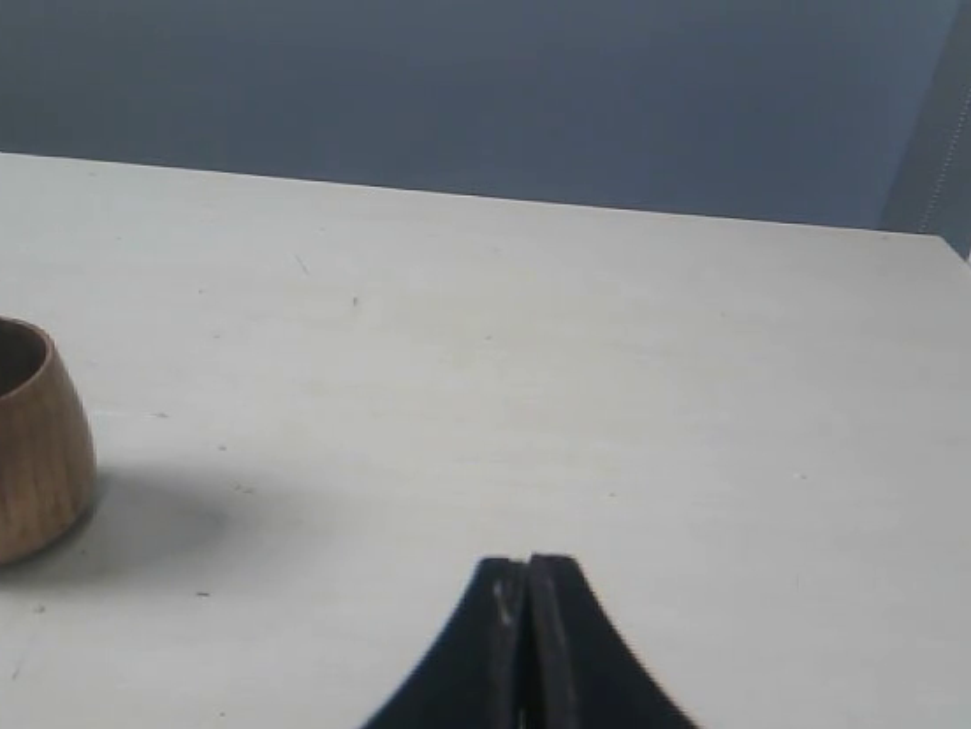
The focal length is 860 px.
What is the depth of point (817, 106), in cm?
89.9
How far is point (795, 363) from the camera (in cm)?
51.3
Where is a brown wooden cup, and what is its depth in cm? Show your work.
Position in the image: (25, 442)
Opposite edges: (35, 326), (35, 553)
Apparent span = 553 - 326 = 227 px
Physical span: about 8.5 cm
Distance from the camera = focal length * physical span / apparent span = 860 * 8.5 / 227 = 32.2 cm
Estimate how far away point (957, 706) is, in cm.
32.4
